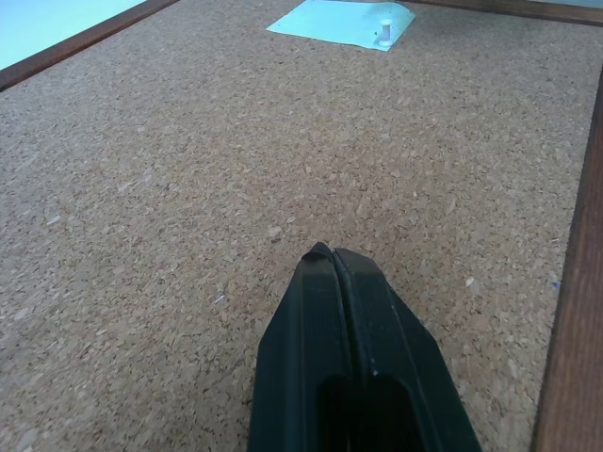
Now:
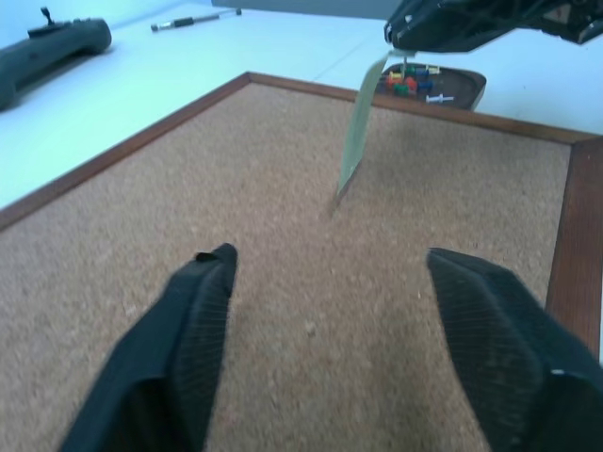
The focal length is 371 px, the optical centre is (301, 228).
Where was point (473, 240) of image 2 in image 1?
[485, 131]
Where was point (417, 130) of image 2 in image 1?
[418, 18]
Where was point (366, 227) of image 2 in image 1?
[352, 120]
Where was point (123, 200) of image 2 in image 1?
[60, 102]
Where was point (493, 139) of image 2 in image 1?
[510, 25]
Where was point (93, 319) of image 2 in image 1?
[6, 231]
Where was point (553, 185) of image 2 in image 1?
[586, 69]
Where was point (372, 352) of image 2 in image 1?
hidden
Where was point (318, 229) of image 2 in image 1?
[293, 124]
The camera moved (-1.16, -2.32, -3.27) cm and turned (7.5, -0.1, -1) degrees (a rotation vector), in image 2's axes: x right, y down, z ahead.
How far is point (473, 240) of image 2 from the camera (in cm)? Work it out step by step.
Same point in image 1: (485, 131)
Lens distortion: small
With the camera's turn undone = (485, 131) rotated by (-7.5, 0.1, 1) degrees = (483, 185)
Parallax in y = 185 - 240 = -55 px
Pixels from centre = 185 - 228 = -43 px
Depth = (focal length * move down - pixels from centre * move ahead) / parallax = (371 * (-2.32) - (-43) * (-3.27)) / (-55) = (-860.72 - 140.61) / (-55) = -1001.33 / (-55) = 18.2 cm
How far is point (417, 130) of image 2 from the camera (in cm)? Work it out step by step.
Same point in image 1: (418, 18)
Lens distortion: small
With the camera's turn undone = (418, 18) rotated by (-7.5, 0.1, 1) degrees = (415, 80)
Parallax in y = 80 - 130 = -50 px
Pixels from centre = 80 - 228 = -148 px
Depth = (focal length * move down - pixels from centre * move ahead) / parallax = (371 * (-2.32) - (-148) * (-3.27)) / (-50) = (-860.72 - 483.96) / (-50) = -1344.68 / (-50) = 26.9 cm
